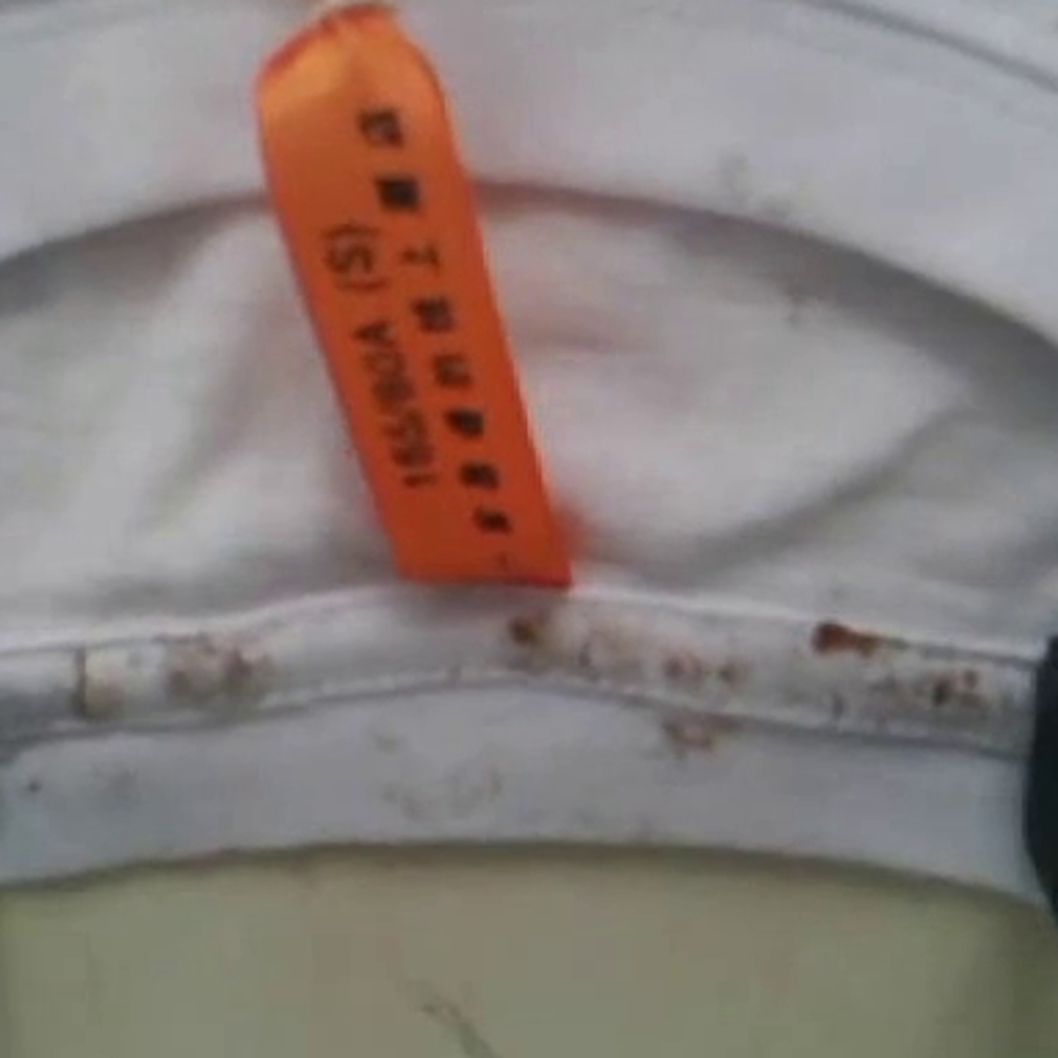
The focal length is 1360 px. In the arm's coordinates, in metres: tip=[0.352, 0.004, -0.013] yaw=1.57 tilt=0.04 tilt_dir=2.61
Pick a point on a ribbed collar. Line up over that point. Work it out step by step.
Ribbed collar: pixel (515, 730)
Going straight down, the gripper lands at: (497, 742)
Gap right in the image ≈ 0.002 m
Gap up in the image ≈ 0.001 m
Image right, in the arm's axes = (cos(yaw), sin(yaw)) = (cos(1.57), sin(1.57)) = (0.001, 1.000)
Image up, in the arm's axes = (-sin(yaw), cos(yaw)) = (-1.000, 0.001)
Move = gap right × image right + gap up × image up = 0.002 × (0.001, 1.000) + 0.001 × (-1.000, 0.001) = (-0.001, 0.002) m
Goal = tip + move = (0.352, 0.004) + (-0.001, 0.002) = (0.351, 0.006) m
Length of the move = √((-0.001)² + 0.002²) = 0.002 m
Lined up before moving (within 0.02 m)? 0.002 < 0.02, so yes
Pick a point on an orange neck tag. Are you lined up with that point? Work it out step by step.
Orange neck tag: pixel (410, 296)
Going straight down, the gripper lands at: (497, 742)
Gap right in the image ≈ -0.006 m
Gap up in the image ≈ 0.044 m
Image right, in the arm's axes = (cos(yaw), sin(yaw)) = (cos(1.57), sin(1.57)) = (0.001, 1.000)
Image up, in the arm's axes = (-sin(yaw), cos(yaw)) = (-1.000, 0.001)
Move = gap right × image right + gap up × image up = -0.006 × (0.001, 1.000) + 0.044 × (-1.000, 0.001) = (-0.044, -0.006) m
Goal = tip + move = (0.352, 0.004) + (-0.044, -0.006) = (0.308, -0.002) m
Length of the move = √((-0.044)² + (-0.006)²) = 0.044 m
Lined up (within 0.02 m)? 0.044 ≥ 0.02, so no
